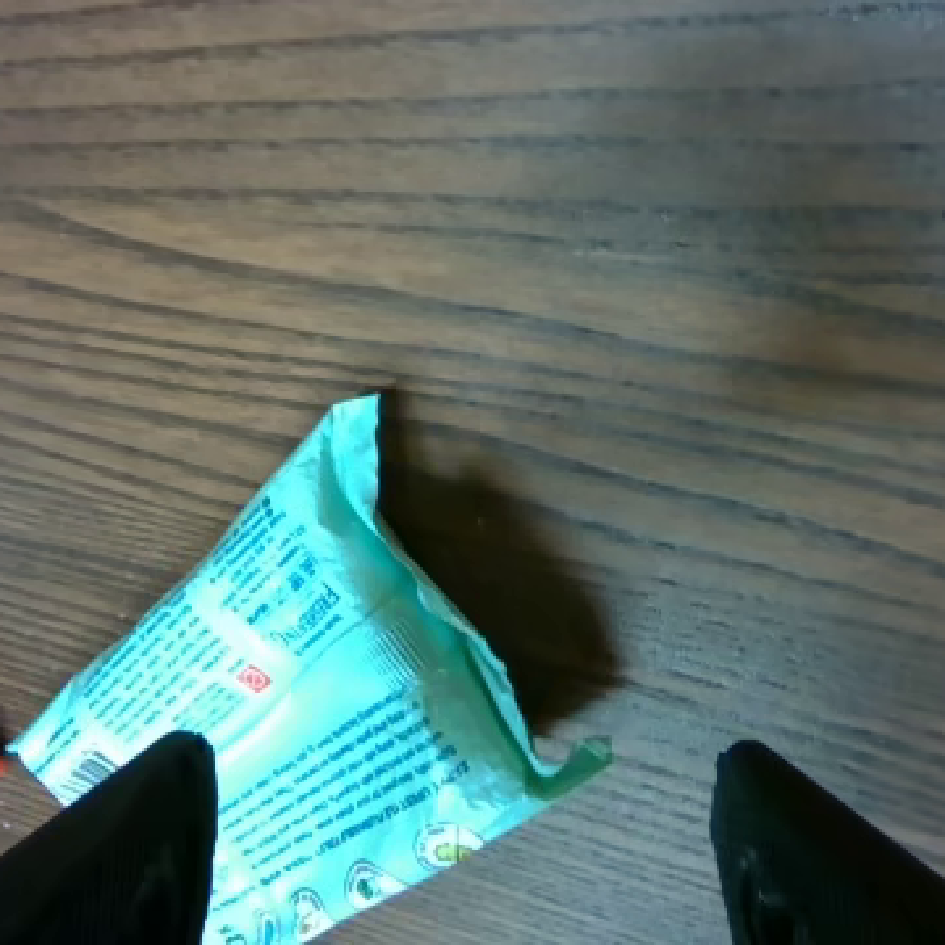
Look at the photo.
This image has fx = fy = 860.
The forward offset of the green packet from the gripper's fingertips along the tool axis is 47 mm.
To be in line with the green packet, the fingertips should slide 29 mm left.
